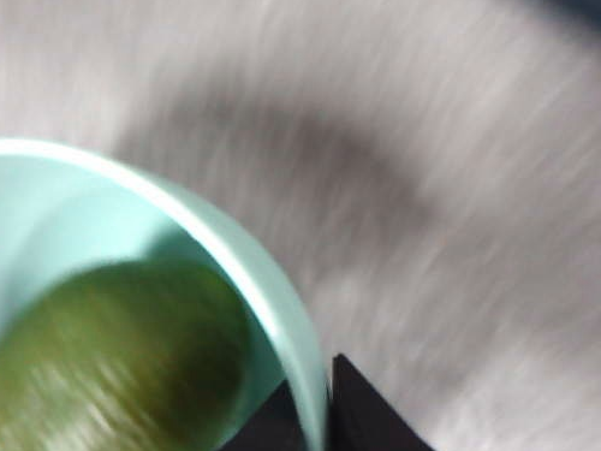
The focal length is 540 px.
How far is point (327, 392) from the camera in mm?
111

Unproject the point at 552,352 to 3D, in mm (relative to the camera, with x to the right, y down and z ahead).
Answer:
(64, 32, 135)

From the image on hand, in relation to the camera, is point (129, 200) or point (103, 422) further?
point (129, 200)

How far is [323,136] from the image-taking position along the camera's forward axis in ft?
0.473

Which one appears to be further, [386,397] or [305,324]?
[386,397]

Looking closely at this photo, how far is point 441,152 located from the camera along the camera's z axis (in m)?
0.136

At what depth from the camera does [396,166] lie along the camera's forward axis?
0.458 ft

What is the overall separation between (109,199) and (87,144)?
0.030 m

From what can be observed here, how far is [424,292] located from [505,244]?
2.4cm

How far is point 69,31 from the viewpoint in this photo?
16.1 centimetres

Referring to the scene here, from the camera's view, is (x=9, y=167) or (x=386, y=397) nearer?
(x=9, y=167)

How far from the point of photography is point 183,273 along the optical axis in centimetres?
13.3

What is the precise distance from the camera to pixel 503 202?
0.133 meters

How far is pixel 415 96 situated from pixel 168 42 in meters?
0.069

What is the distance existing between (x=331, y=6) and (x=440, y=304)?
81 millimetres

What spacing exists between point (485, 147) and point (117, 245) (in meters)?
0.101

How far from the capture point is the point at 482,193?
134 mm

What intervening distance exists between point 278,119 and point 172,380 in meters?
0.072

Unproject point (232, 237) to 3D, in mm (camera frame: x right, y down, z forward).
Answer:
(-16, 3, 125)

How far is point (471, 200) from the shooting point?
135 millimetres

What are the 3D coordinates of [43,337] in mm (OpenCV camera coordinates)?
(-53, 23, 114)
